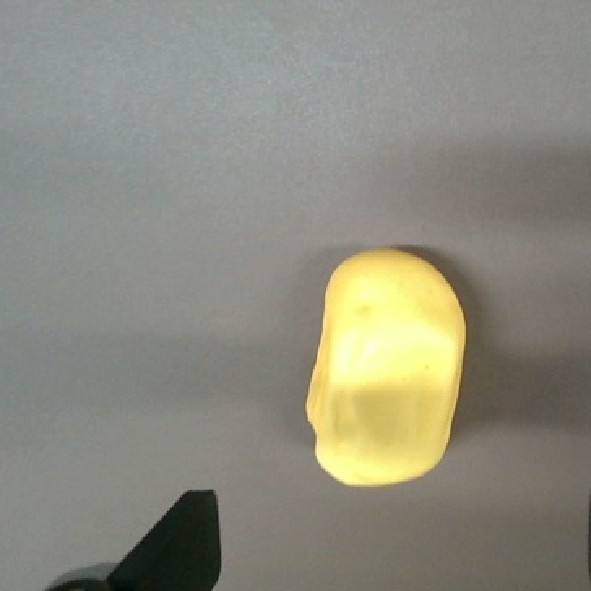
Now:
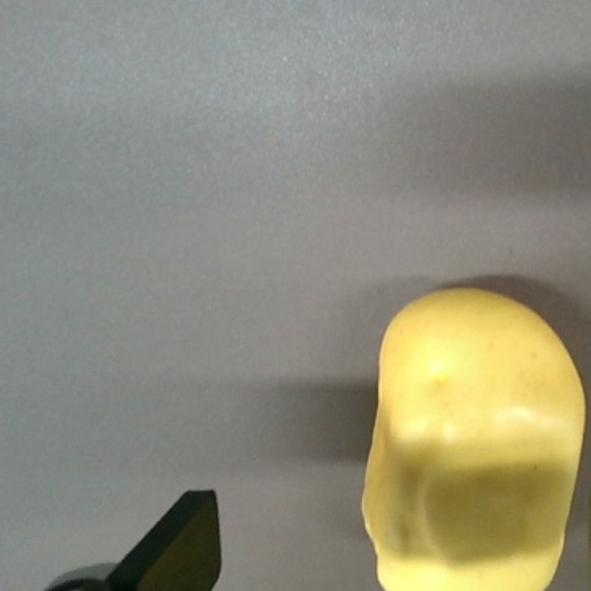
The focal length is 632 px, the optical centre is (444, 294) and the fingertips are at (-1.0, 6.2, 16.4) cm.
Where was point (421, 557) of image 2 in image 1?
[350, 436]
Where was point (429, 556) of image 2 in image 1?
[356, 435]
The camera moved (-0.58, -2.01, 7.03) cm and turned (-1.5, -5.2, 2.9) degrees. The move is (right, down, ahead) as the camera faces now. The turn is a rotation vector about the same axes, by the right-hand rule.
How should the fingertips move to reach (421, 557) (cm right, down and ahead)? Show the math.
Match in image 1: (350, 436)
Lens distortion: small
Without the rotation = (350, 436) rotated by (1.5, 5.2, -2.9) degrees = (415, 421)
Parallax in y = 421 - 557 = -136 px
Pixels from centre = 421 - 294 = 127 px
Depth = (focal length * move down - pixels from centre * move ahead) / parallax = (632 * (-2.01) - 127 * 7.03) / (-136) = (-1270.32 - 892.81) / (-136) = -2163.13 / (-136) = 15.9 cm
Right of the camera = (x - centre x) * depth / focal length = (421 - 444) * 15.9 / 632 = -0.6 cm
Down from the camera = (y - centre y) * depth / focal length = (557 - 294) * 15.9 / 632 = 6.6 cm
Offset = (right, down, depth) - fingertips = (-0.6, 6.6, 15.9) - (-1.0, 6.2, 16.4) = (0.4, 0.4, -0.5) cm
Between the fingers? yes
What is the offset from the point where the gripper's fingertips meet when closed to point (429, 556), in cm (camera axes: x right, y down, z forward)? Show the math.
Match in image 1: (356, 435)
Lens distortion: small
Without the rotation = (356, 435) rotated by (1.5, 5.2, -2.9) degrees = (421, 419)
Parallax in y = 419 - 556 = -137 px
Pixels from centre = 419 - 294 = 125 px
Depth = (focal length * move down - pixels from centre * move ahead) / parallax = (632 * (-2.01) - 125 * 7.03) / (-137) = (-1270.32 - 878.75) / (-137) = -2149.07 / (-137) = 15.7 cm
Right of the camera = (x - centre x) * depth / focal length = (429 - 444) * 15.7 / 632 = -0.4 cm
Down from the camera = (y - centre y) * depth / focal length = (556 - 294) * 15.7 / 632 = 6.5 cm
Offset = (right, down, depth) - fingertips = (-0.4, 6.5, 15.7) - (-1.0, 6.2, 16.4) = (0.6, 0.3, -0.7) cm
Between the fingers? yes
